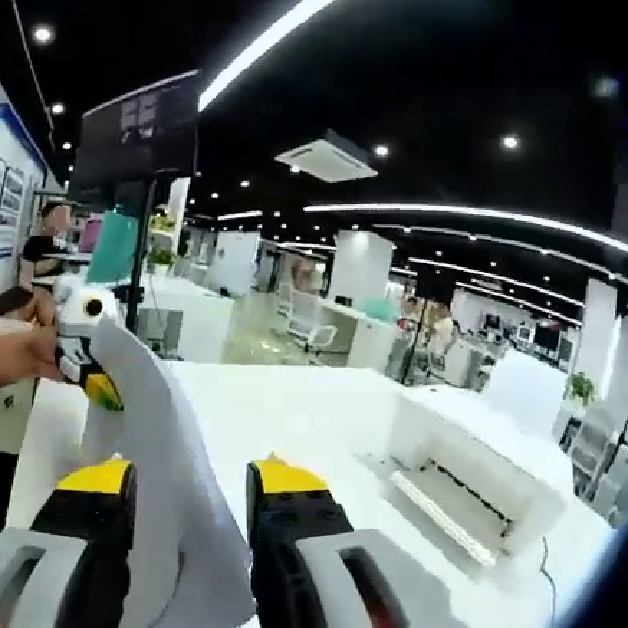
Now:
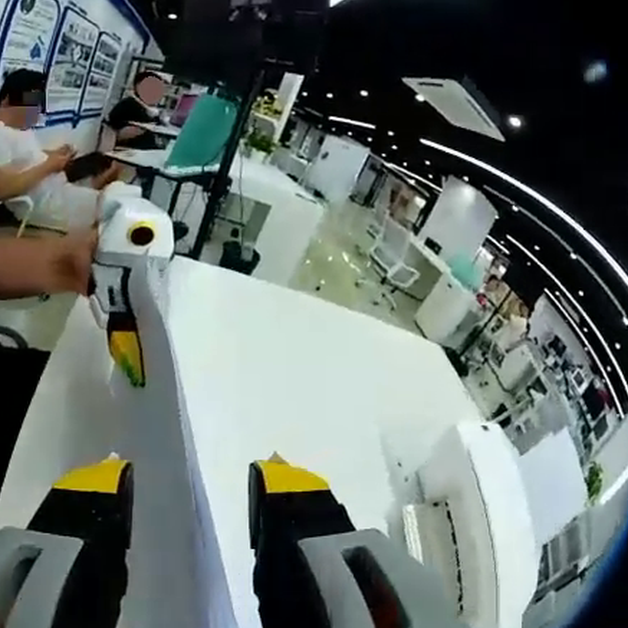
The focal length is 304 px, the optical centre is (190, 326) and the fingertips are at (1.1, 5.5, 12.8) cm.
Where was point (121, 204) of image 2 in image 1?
[72, 288]
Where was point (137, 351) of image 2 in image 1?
[110, 385]
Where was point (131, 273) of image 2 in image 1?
[90, 338]
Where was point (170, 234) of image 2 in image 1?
[115, 306]
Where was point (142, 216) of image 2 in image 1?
[91, 291]
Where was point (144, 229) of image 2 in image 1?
[95, 301]
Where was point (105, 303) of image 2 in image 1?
[75, 359]
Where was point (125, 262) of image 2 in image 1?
[83, 332]
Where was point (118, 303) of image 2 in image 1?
[85, 359]
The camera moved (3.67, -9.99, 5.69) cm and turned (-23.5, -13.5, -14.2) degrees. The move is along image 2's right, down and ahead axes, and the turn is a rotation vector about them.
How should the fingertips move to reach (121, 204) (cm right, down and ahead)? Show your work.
In image 1: (72, 288)
Lens distortion: small
Without the rotation = (72, 288) rotated by (23.5, 13.5, 14.2) degrees = (167, 130)
Shift in y = 130 - 204 = -74 px
Pixels from centre = 130 - 326 = -196 px
Depth = (focal length · move down - pixels from centre · move ahead) / shift = (304 · (-9.99) - (-196) · 5.69) / (-74) = (-3036.96 - (-1115.24)) / (-74) = -1921.72 / (-74) = 26.0 cm
Right of the camera ≈ -6.4 cm
Down from the camera ≈ -11.3 cm
From the fingertips = (right, down, depth) - fingertips = (-6.4, -11.3, 26.0) - (1.1, 5.5, 12.8) = (-7.5, -16.8, 13.2) cm
Between the fingers? no
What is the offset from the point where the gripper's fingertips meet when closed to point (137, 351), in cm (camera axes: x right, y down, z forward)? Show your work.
In image 1: (110, 385)
Lens distortion: small
Without the rotation = (110, 385) rotated by (23.5, 13.5, 14.2) degrees = (187, 247)
Shift in y = 247 - 351 = -104 px
Pixels from centre = 247 - 326 = -79 px
Depth = (focal length · move down - pixels from centre · move ahead) / shift = (304 · (-9.99) - (-79) · 5.69) / (-104) = (-3036.96 - (-449.51)) / (-104) = -2587.45 / (-104) = 24.9 cm
Right of the camera ≈ -4.5 cm
Down from the camera ≈ 2.0 cm
From the fingertips = (right, down, depth) - fingertips = (-4.5, 2.0, 24.9) - (1.1, 5.5, 12.8) = (-5.6, -3.5, 12.1) cm
Between the fingers? no
